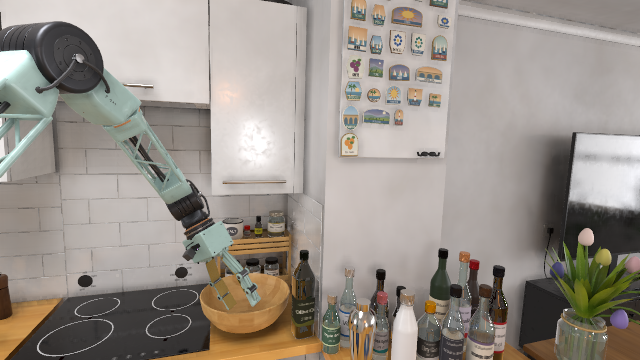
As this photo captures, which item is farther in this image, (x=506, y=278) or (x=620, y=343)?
(x=506, y=278)

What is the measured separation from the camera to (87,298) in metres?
1.395

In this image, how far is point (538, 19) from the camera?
1955 mm

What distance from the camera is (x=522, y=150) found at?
2.083 meters

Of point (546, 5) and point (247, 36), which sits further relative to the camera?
point (546, 5)

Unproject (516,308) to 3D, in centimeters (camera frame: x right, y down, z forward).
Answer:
(136.2, 89.1, 224.5)

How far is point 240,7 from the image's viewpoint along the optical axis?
118.1 cm

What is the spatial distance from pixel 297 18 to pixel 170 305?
127.4 cm

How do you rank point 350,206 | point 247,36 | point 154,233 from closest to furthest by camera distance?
point 350,206 → point 247,36 → point 154,233

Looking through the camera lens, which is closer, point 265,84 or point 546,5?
point 265,84

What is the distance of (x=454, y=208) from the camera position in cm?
197.9

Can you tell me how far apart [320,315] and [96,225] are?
104.4 cm

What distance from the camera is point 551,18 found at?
1957 millimetres

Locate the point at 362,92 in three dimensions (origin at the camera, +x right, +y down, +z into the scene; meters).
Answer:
(0.141, -0.290, 1.075)

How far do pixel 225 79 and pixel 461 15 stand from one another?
1.415 metres

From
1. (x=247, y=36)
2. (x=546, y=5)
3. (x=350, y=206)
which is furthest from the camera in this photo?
(x=546, y=5)

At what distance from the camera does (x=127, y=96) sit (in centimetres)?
69.4

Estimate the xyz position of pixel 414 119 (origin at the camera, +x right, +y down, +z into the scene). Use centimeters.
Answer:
(33.5, -21.4, 114.7)

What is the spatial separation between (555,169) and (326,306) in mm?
1955

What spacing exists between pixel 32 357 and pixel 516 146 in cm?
251.9

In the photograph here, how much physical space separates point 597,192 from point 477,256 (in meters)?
0.832

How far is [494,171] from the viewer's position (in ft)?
6.680

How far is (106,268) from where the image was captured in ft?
4.723
